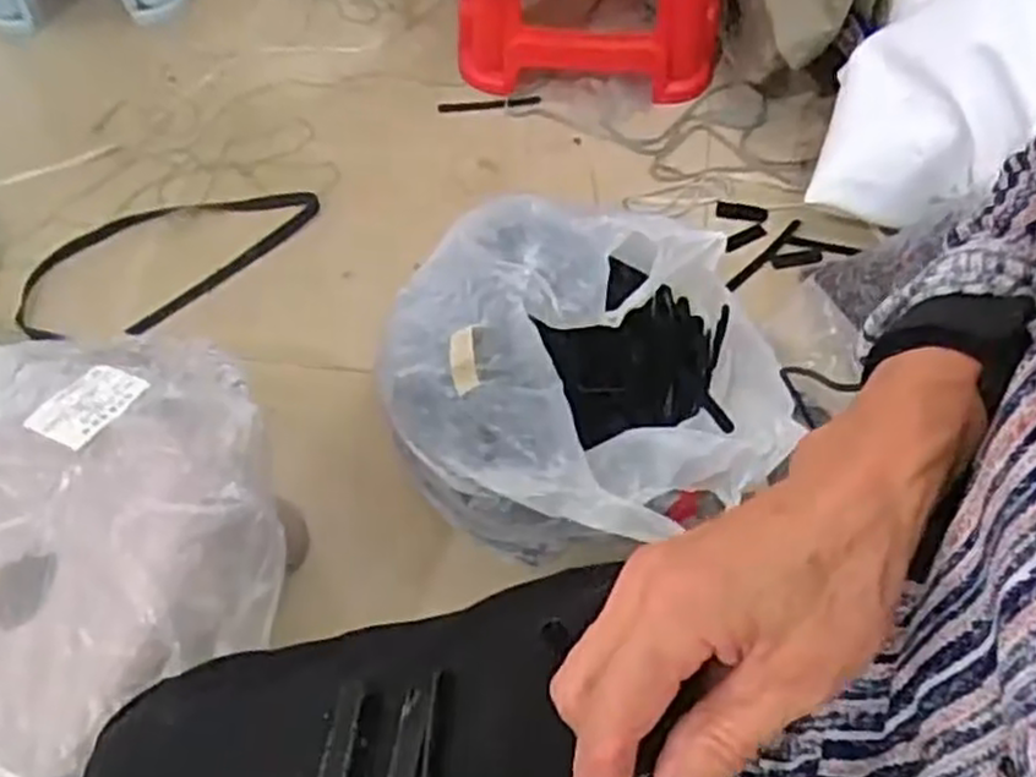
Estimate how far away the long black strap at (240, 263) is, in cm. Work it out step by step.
Edges: (20, 331), (314, 192)
True size ≈ 34.8 cm
Size in pixels = √((314 − 20)² + (331 − 192)²) = 325 px
Focal length ≈ 890 px
Depth = focal length × true size ÷ size in pixels = 890 × 34.8 ÷ 325 = 95.3 cm
